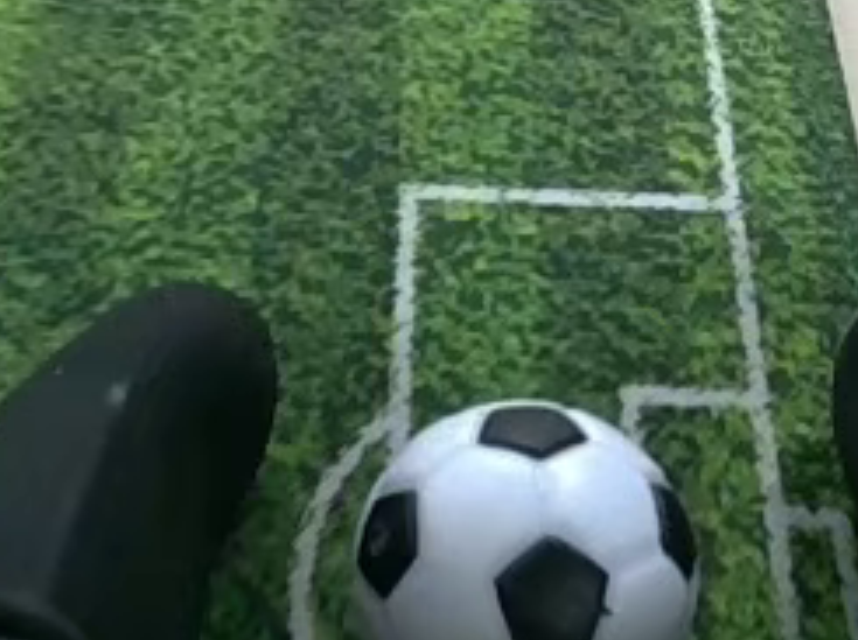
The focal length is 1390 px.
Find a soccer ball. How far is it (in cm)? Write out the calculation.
Position in the image: (530, 540)
Edges: (355, 577), (695, 577)
Apparent size = 695 - 355 = 340 px
True size: about 2.2 cm
Depth = focal length * true size / apparent size = 1390 * 2.2 / 340 = 9.0 cm
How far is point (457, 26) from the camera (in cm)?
13.7
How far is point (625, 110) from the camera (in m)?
0.131
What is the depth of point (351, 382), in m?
0.112
